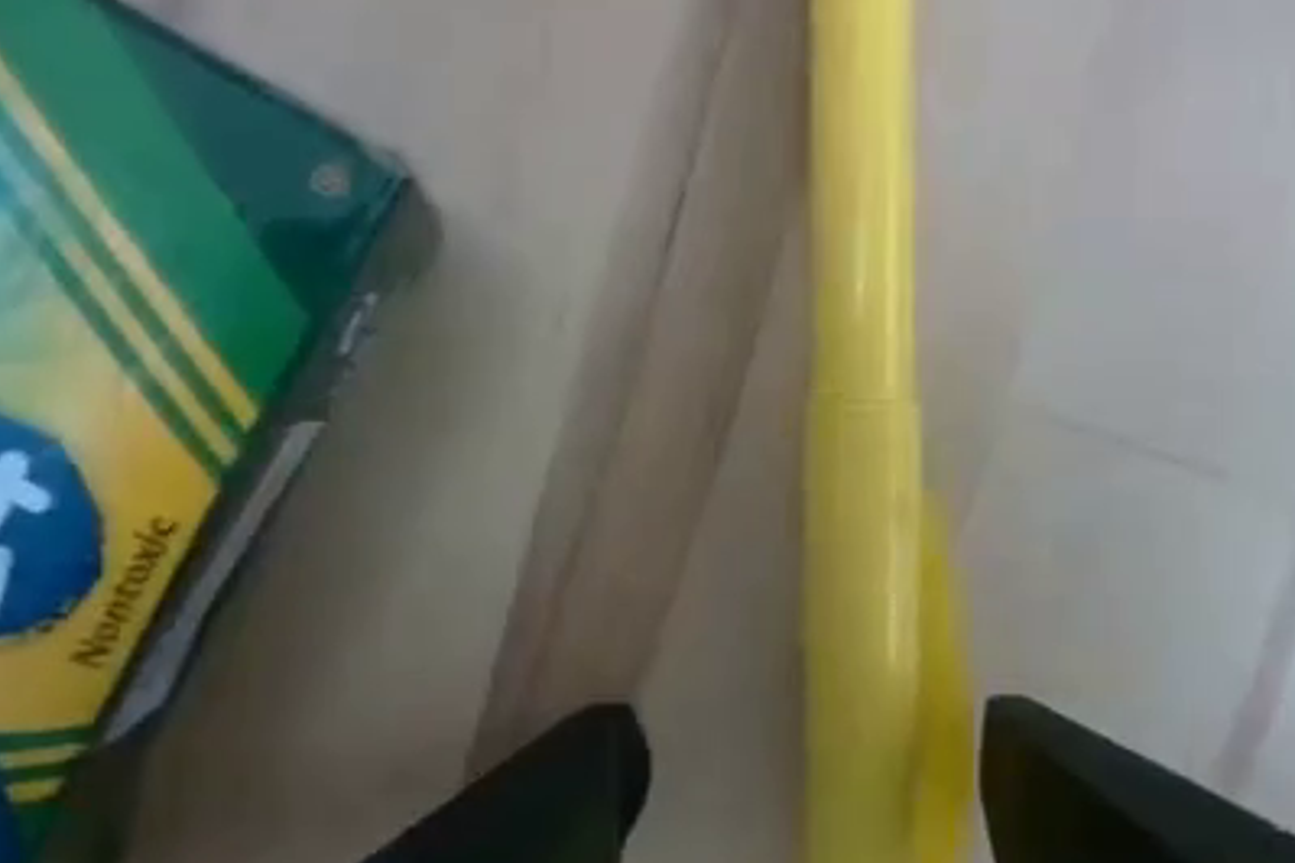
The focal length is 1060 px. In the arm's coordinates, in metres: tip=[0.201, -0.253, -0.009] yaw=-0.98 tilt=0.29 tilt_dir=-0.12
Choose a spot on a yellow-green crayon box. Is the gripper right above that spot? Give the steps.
Yellow-green crayon box: at (27, 251)
Where the gripper would land: (783, 734)
Error right in the picture ≈ -0.061 m
Error up in the picture ≈ 0.046 m
Picture right, in the arm's axes = (cos(yaw), sin(yaw)) = (cos(-0.98), sin(-0.98)) = (0.557, -0.830)
Picture up, in the arm's axes = (-sin(yaw), cos(yaw)) = (0.830, 0.557)
Move = error right * picture right + error up * picture up = -0.061 * (0.557, -0.830) + 0.046 * (0.830, 0.557) = (0.004, 0.076) m
New position = tip + move = (0.201, -0.253) + (0.004, 0.076) = (0.205, -0.177) m
Distance to move = sqrt(0.004^2 + 0.076^2) = 0.076 m
Lined up (within 0.02 m)? 0.076 >= 0.02, so no
